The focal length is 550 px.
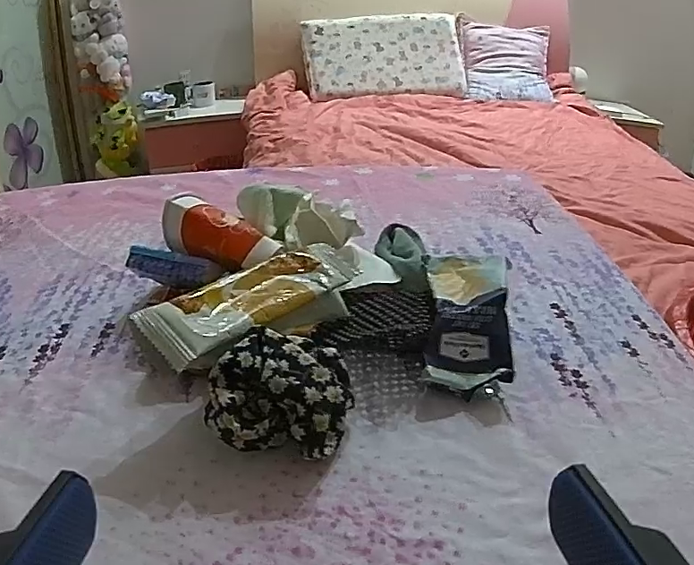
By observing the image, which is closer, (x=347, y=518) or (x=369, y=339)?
(x=347, y=518)

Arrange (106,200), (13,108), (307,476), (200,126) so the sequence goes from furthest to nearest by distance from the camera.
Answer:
1. (200,126)
2. (13,108)
3. (106,200)
4. (307,476)

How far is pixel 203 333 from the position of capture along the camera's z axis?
25.9 centimetres

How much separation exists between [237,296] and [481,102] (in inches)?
79.24

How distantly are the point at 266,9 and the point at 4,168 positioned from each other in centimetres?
121.7

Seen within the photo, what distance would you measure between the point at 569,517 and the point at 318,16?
2332mm

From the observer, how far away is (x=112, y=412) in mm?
287

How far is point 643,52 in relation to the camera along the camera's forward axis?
241.5cm

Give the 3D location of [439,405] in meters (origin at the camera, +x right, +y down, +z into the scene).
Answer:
(0.052, 0.068, 0.299)

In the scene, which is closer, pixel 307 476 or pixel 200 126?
pixel 307 476

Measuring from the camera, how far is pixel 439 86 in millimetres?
2111

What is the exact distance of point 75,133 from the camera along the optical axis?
212.3 centimetres

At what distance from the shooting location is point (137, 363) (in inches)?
12.81

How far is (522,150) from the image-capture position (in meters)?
1.62

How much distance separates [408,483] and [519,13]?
2476 millimetres

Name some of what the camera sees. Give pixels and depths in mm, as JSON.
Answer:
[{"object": "yellow snack wrapper", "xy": [240, 303], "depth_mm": 291}, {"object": "dark blue packet", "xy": [468, 329], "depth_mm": 313}, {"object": "crumpled black floral cloth", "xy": [280, 397], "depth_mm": 248}, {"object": "small blue box", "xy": [164, 264], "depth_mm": 349}]

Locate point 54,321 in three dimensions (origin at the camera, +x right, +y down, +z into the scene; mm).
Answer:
(-215, 26, 364)

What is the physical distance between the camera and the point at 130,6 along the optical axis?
2035 millimetres
